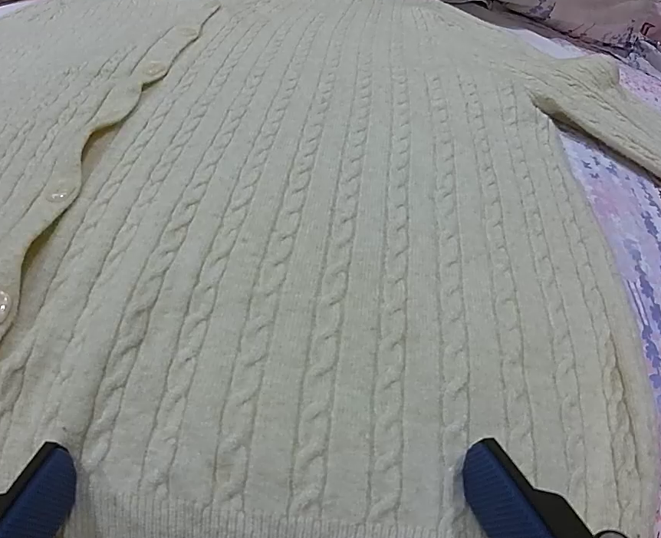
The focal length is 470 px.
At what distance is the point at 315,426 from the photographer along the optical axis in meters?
0.112

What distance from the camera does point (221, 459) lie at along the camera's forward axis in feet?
0.340

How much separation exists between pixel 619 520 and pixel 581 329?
0.064 meters

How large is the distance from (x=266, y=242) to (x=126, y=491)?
0.287ft

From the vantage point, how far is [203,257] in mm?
144

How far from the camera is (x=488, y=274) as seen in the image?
154 millimetres

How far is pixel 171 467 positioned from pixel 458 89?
23.5 centimetres

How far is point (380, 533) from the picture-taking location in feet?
0.320

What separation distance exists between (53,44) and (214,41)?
0.420 feet

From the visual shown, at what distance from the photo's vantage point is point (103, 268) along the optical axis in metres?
0.137

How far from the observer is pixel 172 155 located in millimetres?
180

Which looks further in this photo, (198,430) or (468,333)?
(468,333)

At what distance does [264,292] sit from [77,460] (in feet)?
0.234

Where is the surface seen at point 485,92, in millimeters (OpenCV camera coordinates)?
(90, -102, 248)

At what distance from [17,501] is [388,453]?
0.283ft

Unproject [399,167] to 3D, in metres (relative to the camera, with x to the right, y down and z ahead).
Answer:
(0.028, -0.041, 0.189)

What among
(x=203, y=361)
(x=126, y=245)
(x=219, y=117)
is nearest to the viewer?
(x=203, y=361)

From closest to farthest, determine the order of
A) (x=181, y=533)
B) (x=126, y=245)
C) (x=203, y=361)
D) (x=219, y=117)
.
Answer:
1. (x=181, y=533)
2. (x=203, y=361)
3. (x=126, y=245)
4. (x=219, y=117)

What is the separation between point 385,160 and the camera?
0.190 metres

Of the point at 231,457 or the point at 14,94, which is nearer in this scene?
the point at 231,457

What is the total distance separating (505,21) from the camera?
0.395 m

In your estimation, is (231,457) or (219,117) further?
(219,117)

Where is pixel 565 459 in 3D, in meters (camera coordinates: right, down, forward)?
(0.067, 0.050, 0.112)
